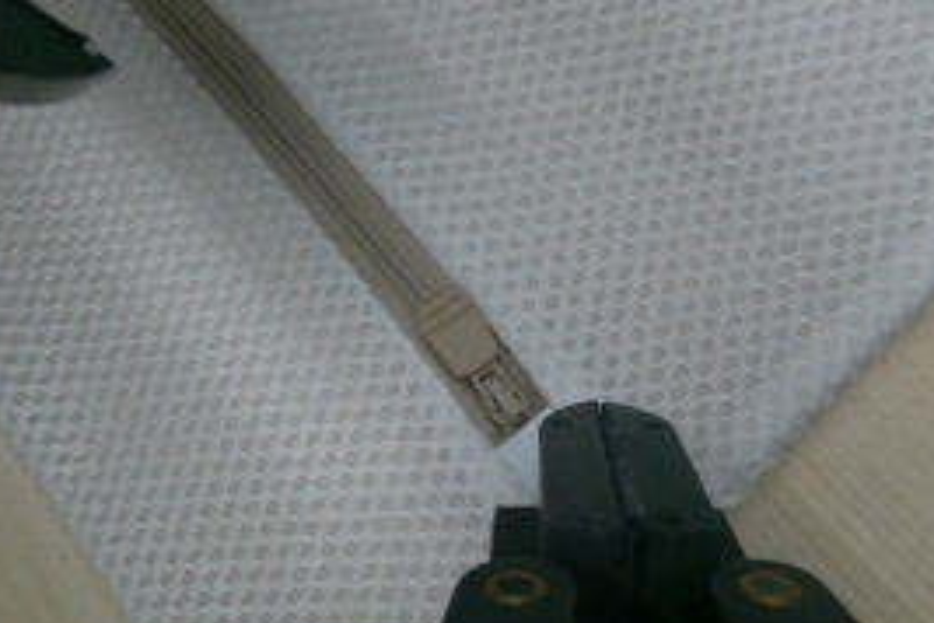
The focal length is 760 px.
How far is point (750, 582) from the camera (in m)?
0.065
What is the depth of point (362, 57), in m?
0.154
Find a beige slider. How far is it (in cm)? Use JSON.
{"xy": [470, 358], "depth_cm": 14.2}
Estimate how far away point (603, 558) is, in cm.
6.8
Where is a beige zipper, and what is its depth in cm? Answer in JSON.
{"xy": [320, 194], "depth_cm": 15.1}
